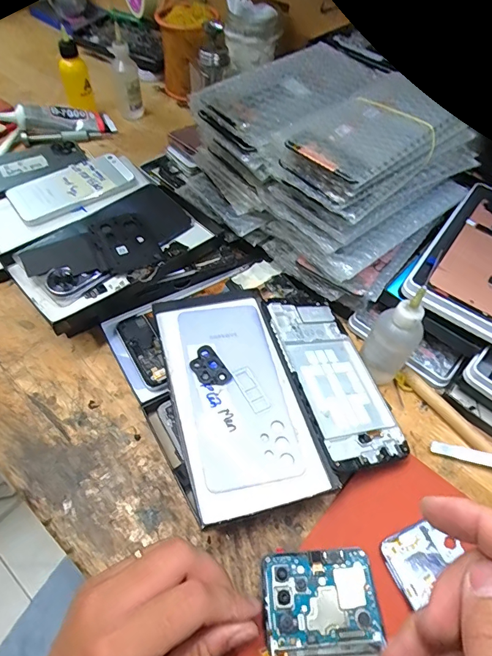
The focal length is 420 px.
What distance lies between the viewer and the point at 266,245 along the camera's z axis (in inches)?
15.78

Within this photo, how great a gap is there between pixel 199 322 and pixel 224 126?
0.163 meters

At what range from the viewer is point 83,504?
0.293m

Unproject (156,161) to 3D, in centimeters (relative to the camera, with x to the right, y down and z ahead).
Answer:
(-10.6, -19.8, 50.0)

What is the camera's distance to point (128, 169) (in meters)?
0.456

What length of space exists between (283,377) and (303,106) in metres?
0.229

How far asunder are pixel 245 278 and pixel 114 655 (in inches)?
11.52

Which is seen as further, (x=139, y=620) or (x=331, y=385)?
(x=331, y=385)

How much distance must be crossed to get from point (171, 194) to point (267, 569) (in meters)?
0.350

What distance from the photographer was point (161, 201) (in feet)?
1.384

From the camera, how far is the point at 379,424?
316 mm

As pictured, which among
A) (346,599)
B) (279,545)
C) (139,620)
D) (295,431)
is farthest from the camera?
(295,431)

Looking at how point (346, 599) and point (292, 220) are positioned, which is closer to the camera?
point (346, 599)

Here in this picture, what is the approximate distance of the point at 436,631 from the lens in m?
0.169

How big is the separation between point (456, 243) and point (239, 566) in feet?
1.022

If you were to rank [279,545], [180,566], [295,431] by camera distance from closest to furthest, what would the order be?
[180,566], [279,545], [295,431]

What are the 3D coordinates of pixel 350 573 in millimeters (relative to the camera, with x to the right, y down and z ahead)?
(66, 156, 266)

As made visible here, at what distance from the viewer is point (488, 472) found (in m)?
0.322

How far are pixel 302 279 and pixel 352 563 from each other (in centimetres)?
22.9

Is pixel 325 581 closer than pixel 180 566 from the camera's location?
No

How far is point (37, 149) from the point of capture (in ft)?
1.669

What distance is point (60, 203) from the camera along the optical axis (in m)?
0.416

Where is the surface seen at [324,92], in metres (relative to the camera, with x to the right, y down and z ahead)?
(0.069, -0.208, 0.369)
